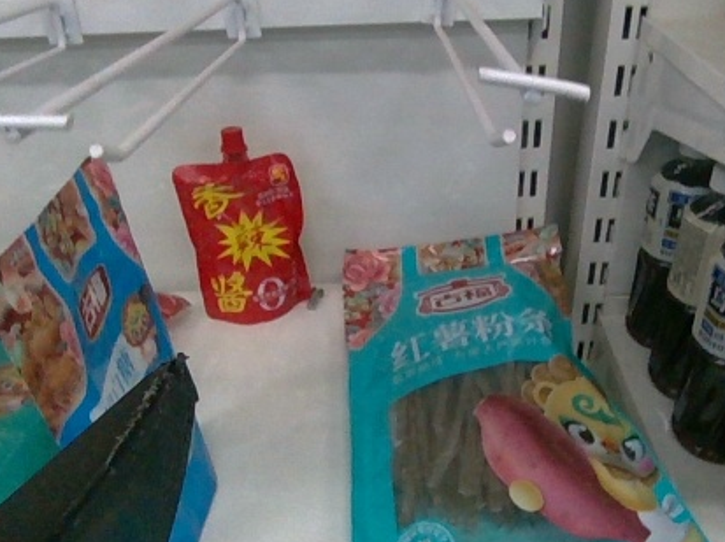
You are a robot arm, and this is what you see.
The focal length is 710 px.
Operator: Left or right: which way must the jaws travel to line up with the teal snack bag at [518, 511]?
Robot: Right.
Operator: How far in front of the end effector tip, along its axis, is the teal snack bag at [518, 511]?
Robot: 18.2 cm.
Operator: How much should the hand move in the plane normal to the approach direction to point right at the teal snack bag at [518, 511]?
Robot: 5.0 cm right / 26.4 cm down.
